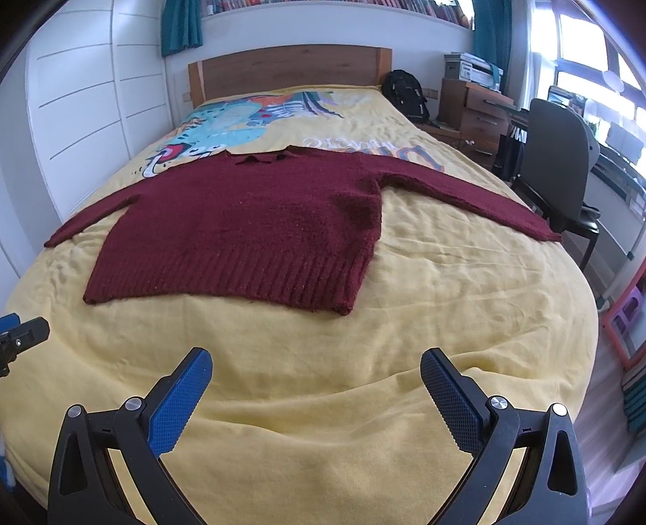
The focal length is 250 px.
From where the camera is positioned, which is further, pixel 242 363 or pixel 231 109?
pixel 231 109

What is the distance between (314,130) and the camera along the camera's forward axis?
802 mm

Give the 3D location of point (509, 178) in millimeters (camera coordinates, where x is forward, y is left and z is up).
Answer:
(1378, -1378, 636)

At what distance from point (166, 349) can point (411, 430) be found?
0.243m

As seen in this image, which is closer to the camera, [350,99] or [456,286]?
[456,286]

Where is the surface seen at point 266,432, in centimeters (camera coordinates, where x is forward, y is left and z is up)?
(15.6, 4.4, -13.2)

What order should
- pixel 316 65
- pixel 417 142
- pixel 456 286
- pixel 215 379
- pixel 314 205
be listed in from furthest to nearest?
pixel 316 65 → pixel 417 142 → pixel 314 205 → pixel 456 286 → pixel 215 379

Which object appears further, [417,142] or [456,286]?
[417,142]

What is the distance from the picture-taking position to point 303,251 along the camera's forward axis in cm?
30.2

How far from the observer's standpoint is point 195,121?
1167 mm

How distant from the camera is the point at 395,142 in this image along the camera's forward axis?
0.719 metres

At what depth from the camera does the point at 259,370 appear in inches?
8.20

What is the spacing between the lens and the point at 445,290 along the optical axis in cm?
26.6

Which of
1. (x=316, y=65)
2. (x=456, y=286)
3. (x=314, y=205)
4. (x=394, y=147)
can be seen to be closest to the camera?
(x=456, y=286)

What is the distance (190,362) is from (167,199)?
450mm

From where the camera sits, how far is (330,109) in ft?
3.875

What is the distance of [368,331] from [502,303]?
0.579 feet

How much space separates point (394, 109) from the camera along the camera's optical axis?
1.328 metres

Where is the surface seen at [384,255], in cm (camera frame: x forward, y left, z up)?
(30.6, -7.8, 1.0)

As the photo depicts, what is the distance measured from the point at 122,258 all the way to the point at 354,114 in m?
1.224

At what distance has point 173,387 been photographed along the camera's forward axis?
0.070 m

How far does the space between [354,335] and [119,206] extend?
58.0cm

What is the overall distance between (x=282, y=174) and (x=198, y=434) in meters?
0.449
